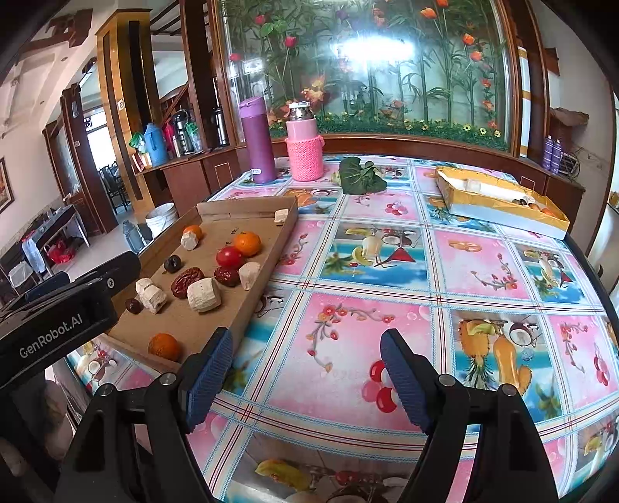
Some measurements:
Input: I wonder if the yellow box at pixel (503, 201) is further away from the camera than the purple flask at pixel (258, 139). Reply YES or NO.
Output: NO
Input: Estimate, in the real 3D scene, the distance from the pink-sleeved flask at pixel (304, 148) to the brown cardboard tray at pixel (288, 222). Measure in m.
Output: 0.254 m
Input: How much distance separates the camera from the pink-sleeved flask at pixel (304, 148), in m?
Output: 0.473 m
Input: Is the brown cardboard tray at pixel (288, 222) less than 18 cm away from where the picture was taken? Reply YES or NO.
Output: NO
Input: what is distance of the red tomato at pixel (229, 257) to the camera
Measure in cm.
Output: 27.4 cm
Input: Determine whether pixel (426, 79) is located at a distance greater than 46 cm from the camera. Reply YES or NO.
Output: YES
